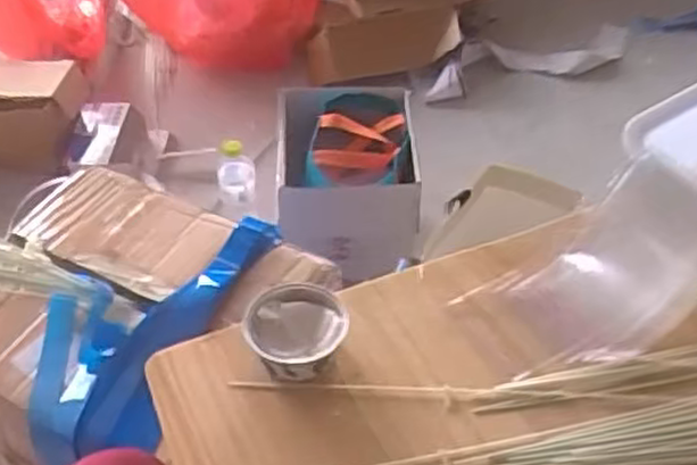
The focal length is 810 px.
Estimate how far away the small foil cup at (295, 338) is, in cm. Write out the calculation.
Endpoints: (240, 326), (349, 326)
Real size ~ 9.1 cm
Apparent size = 349 - 240 = 109 px
Distance = focal length * real size / apparent size = 810 * 9.1 / 109 = 67.6 cm
